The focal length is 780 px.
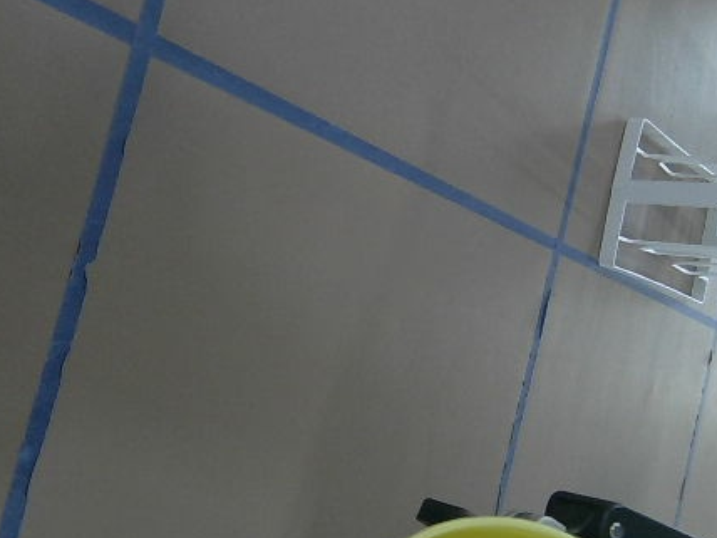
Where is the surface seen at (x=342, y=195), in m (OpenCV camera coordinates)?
(-0.009, -0.042, 0.441)

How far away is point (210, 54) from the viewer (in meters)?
0.365

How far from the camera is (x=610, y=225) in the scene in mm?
678

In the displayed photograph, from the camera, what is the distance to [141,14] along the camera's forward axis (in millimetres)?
337

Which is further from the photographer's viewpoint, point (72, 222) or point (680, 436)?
point (680, 436)

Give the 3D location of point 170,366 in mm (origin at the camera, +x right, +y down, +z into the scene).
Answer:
(-91, 47, 371)

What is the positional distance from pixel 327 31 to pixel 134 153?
0.135 m

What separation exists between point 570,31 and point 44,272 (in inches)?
17.38

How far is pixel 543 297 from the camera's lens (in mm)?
620

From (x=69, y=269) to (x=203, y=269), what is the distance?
6.9cm

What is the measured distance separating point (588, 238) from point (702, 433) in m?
0.403

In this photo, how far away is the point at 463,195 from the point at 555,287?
152 mm

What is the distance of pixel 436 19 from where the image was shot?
0.481 metres

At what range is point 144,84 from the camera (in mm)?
342

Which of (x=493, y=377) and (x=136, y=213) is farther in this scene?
(x=493, y=377)

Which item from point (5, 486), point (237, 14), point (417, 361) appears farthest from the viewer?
point (417, 361)

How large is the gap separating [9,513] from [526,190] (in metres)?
0.408

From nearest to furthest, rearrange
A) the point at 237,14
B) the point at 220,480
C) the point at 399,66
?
the point at 237,14 → the point at 220,480 → the point at 399,66

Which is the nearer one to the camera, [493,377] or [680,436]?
[493,377]

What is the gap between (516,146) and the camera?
0.565 m

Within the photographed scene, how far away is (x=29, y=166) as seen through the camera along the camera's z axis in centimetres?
30.9

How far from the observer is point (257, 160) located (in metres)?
0.394

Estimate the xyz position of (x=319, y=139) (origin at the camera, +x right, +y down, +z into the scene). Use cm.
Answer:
(-2.1, -7.0, 42.3)
